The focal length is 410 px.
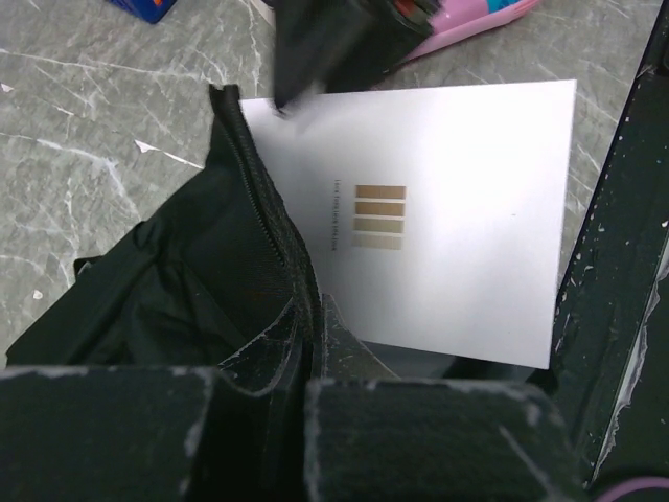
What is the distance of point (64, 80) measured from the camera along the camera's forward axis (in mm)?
453

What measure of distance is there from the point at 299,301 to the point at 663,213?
0.370 meters

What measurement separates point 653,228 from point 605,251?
0.045 m

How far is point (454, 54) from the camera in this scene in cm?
40.9

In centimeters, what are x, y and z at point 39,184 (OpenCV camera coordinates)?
(-30.6, -7.2, 42.2)

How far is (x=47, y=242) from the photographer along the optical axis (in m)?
0.403

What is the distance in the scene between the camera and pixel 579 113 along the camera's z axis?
0.380m

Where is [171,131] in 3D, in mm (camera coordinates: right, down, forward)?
(-167, -127, 421)

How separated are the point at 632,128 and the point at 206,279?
400 mm

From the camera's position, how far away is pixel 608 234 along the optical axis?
0.348 m

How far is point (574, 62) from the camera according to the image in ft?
1.291

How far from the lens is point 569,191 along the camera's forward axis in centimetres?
36.2

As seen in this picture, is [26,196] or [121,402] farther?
[26,196]

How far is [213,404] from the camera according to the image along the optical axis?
0.037m

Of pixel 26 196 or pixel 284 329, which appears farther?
pixel 26 196

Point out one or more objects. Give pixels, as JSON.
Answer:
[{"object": "white book", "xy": [450, 209]}]

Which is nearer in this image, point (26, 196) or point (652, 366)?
point (652, 366)

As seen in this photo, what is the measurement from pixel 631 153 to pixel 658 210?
0.057m
